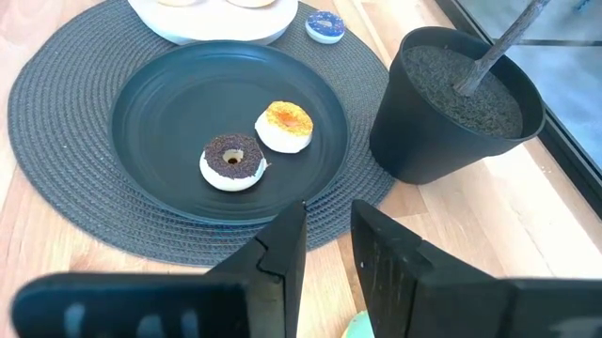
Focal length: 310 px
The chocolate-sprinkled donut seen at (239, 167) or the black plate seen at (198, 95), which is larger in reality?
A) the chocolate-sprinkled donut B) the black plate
B) the black plate

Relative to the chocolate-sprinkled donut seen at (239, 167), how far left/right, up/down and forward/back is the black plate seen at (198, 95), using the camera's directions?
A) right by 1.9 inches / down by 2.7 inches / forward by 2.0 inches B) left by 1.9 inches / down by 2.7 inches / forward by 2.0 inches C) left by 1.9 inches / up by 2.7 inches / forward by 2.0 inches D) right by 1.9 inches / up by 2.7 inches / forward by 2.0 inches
C) left by 1.9 inches / up by 2.7 inches / forward by 2.0 inches

